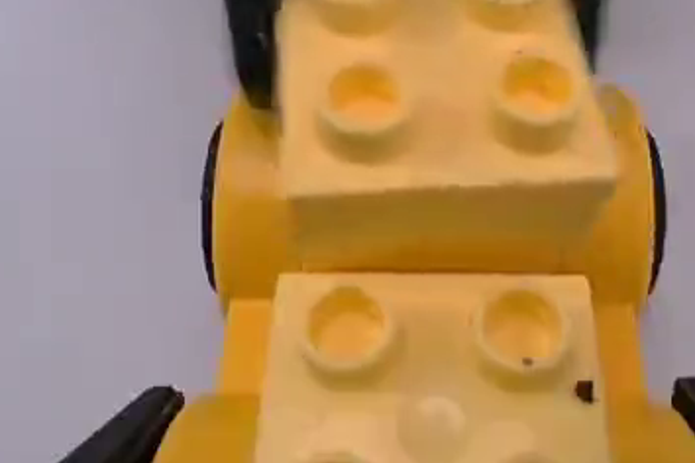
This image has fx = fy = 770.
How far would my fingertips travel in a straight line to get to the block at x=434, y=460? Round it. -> 1 inch
